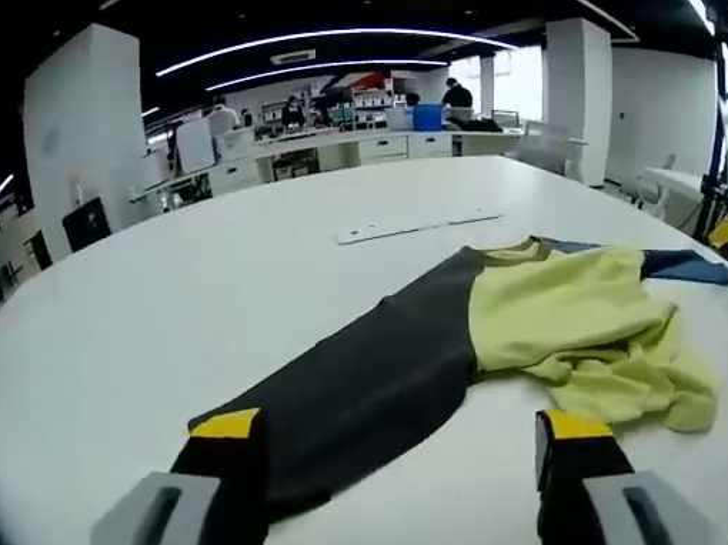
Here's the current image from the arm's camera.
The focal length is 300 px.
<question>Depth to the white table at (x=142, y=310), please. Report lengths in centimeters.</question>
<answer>35.4 cm</answer>
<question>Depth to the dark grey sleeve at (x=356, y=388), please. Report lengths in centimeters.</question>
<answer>21.2 cm</answer>
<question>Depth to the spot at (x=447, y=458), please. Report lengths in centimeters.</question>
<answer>15.7 cm</answer>
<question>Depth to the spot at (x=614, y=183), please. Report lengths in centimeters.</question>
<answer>347.6 cm</answer>
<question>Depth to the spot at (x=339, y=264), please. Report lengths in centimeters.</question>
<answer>39.4 cm</answer>
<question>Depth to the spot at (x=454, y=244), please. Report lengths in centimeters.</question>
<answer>41.2 cm</answer>
